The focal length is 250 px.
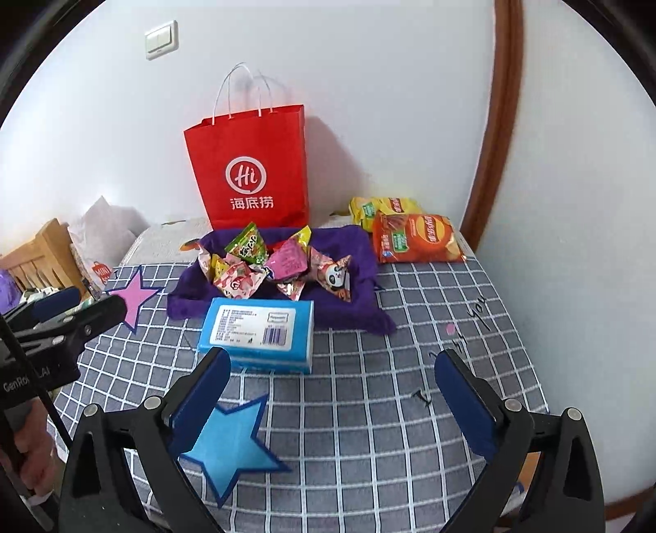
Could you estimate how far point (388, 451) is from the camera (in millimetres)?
252

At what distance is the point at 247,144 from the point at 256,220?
0.174 meters

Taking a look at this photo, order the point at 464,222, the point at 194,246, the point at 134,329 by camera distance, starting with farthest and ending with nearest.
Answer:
the point at 464,222
the point at 194,246
the point at 134,329

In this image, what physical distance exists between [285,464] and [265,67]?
0.685 metres

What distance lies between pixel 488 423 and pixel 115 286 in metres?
0.676

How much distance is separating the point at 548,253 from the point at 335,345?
48.7cm

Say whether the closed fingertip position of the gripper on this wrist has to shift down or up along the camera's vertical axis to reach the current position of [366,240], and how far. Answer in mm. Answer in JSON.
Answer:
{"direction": "up", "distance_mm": 110}

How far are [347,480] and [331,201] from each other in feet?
1.949

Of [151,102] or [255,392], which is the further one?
[151,102]

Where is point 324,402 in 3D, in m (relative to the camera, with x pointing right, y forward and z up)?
(-0.012, 0.304, -0.162)

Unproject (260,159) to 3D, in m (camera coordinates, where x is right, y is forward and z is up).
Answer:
(-0.134, 0.418, 0.223)

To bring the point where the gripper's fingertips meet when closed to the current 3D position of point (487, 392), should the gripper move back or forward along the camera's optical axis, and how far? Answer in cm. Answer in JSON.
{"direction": "back", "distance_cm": 5.8}

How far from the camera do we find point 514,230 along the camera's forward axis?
0.505 m

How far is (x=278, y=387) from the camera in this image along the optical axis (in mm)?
316

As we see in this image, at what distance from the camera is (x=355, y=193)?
617mm

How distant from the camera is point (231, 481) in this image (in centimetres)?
21.5

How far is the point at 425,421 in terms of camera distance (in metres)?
0.276

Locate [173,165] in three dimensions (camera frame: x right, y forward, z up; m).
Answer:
(-0.411, 0.505, 0.292)

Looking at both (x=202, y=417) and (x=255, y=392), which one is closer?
(x=202, y=417)

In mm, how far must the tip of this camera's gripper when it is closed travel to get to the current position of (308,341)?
187

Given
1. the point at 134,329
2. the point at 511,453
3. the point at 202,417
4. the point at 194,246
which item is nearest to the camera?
the point at 511,453

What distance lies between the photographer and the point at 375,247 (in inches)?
19.07

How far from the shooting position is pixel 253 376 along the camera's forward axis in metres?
0.322

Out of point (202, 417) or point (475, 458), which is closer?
point (202, 417)

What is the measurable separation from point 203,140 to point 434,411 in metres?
0.585

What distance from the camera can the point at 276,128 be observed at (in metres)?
0.379

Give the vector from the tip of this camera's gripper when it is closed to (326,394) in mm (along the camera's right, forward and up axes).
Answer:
(-10, 183, -117)
